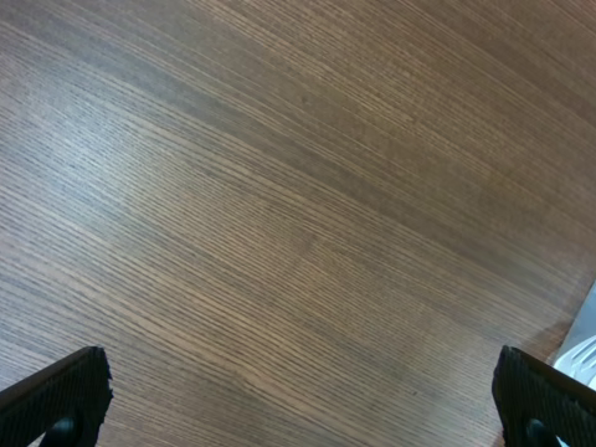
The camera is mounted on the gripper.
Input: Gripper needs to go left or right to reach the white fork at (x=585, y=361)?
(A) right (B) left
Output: (A) right
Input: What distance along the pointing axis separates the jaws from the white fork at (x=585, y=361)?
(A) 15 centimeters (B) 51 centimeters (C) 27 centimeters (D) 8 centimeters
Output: (A) 15 centimeters
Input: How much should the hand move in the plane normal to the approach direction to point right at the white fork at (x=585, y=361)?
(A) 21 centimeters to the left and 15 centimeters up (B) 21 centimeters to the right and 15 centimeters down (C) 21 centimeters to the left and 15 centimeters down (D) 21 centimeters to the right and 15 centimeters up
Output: (B) 21 centimeters to the right and 15 centimeters down
